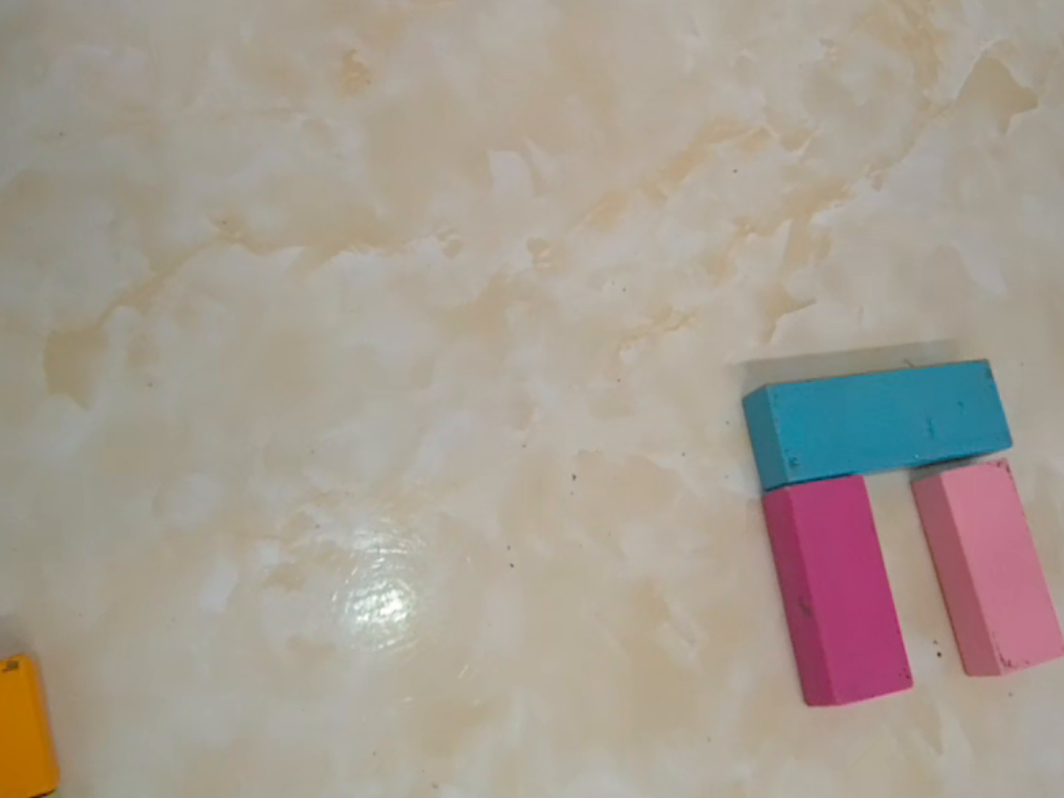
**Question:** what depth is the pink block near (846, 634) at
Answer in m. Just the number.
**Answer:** 0.265

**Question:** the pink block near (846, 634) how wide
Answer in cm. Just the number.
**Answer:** 3.2

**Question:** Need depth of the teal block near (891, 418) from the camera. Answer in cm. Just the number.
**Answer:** 29.1

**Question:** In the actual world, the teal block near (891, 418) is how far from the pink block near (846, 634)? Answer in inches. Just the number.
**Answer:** 2.7

